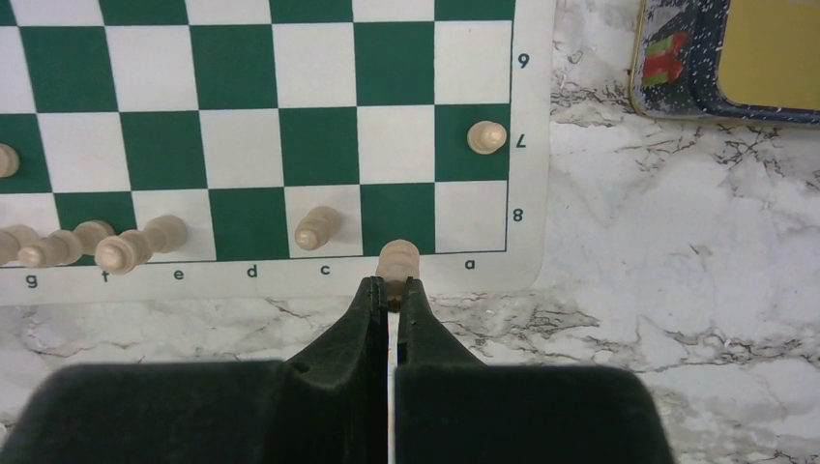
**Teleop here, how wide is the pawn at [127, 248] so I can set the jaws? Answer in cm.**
1.3 cm

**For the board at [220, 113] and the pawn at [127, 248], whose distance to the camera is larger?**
The board

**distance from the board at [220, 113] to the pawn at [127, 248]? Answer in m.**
0.074 m

